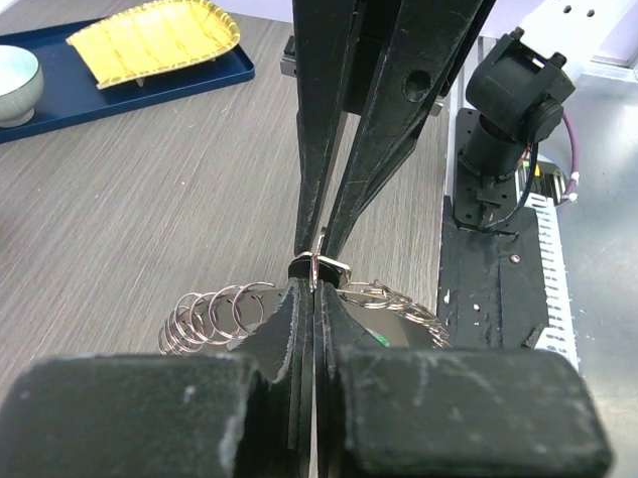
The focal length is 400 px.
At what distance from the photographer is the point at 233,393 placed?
0.032 metres

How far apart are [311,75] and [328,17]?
18mm

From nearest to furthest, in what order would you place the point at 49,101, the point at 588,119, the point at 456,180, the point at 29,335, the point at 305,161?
the point at 305,161 → the point at 29,335 → the point at 456,180 → the point at 49,101 → the point at 588,119

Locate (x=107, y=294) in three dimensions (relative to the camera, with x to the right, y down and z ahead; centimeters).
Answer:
(-19.3, 5.1, 36.0)

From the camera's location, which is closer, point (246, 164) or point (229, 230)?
point (229, 230)

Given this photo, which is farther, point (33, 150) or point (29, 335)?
point (33, 150)

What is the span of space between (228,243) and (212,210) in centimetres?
4.7

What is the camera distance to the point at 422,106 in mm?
134

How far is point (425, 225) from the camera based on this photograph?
425 millimetres

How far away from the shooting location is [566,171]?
0.484 m

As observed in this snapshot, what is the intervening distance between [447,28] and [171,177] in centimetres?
38.6

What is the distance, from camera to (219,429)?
30 millimetres

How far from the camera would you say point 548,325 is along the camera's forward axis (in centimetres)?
36.4

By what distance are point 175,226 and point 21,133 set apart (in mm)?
235

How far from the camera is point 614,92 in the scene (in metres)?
0.581

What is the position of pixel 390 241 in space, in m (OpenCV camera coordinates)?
(0.074, 0.003, 0.411)

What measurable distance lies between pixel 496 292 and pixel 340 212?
292mm

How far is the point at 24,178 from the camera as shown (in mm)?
430

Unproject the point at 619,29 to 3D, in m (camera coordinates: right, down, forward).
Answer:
(0.448, -0.312, 0.584)

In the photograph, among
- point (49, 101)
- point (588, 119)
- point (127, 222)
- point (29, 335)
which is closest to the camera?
point (29, 335)

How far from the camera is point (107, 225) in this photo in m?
0.402

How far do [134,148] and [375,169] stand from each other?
408mm

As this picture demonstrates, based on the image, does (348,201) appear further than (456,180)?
No
